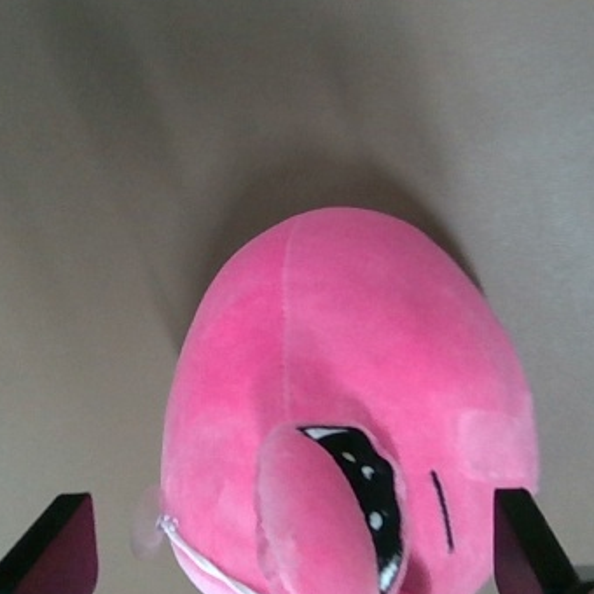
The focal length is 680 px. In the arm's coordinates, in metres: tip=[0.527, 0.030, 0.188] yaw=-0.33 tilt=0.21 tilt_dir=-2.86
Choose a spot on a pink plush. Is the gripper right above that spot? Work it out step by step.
Pink plush: pixel (348, 420)
Where the gripper would land: (322, 429)
Error right in the picture ≈ 0.004 m
Error up in the picture ≈ -0.007 m
Picture right, in the arm's axes = (cos(yaw), sin(yaw)) = (cos(-0.33), sin(-0.33)) = (0.946, -0.324)
Picture up, in the arm's axes = (-sin(yaw), cos(yaw)) = (0.324, 0.946)
Move = error right · picture right + error up · picture up = 0.004 · (0.946, -0.324) + (-0.007) · (0.324, 0.946) = (0.002, -0.008) m
New position = tip + move = (0.527, 0.030) + (0.002, -0.008) = (0.529, 0.022) m
Distance to move = √(0.002² + (-0.008)²) = 0.008 m
Lined up (within 0.02 m)? 0.008 < 0.02, so yes
